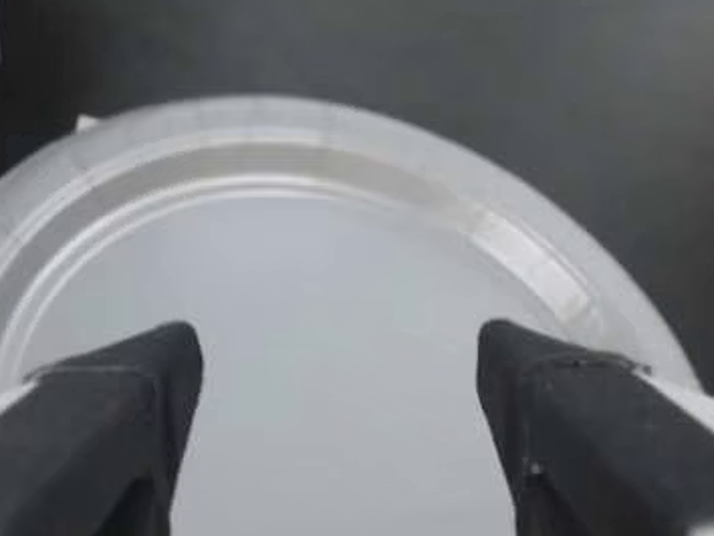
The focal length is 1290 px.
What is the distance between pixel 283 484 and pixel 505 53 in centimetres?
22.1

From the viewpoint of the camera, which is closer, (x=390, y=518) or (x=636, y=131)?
(x=390, y=518)

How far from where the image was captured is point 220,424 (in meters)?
0.379

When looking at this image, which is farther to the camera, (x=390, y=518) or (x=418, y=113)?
(x=418, y=113)

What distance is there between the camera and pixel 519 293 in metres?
0.440

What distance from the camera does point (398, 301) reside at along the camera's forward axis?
42.3 cm

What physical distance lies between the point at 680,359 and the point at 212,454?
0.163m

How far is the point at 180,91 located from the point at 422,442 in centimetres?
15.2

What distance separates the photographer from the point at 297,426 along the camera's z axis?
386mm

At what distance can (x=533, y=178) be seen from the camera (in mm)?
479

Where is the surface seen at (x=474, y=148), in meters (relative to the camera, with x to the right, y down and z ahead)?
(0.044, -0.045, 0.479)

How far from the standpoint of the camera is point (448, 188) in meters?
0.447

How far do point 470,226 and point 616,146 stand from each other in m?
0.090

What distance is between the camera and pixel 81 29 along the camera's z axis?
453 millimetres

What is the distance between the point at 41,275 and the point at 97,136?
0.052 meters

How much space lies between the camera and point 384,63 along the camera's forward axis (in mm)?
491

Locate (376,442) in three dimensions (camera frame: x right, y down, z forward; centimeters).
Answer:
(0.6, 5.3, 39.1)

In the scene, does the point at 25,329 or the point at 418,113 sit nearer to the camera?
the point at 25,329

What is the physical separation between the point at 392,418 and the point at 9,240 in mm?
127

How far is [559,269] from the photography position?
44.3 cm

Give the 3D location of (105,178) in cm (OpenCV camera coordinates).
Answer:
(-7.8, -2.8, 40.1)
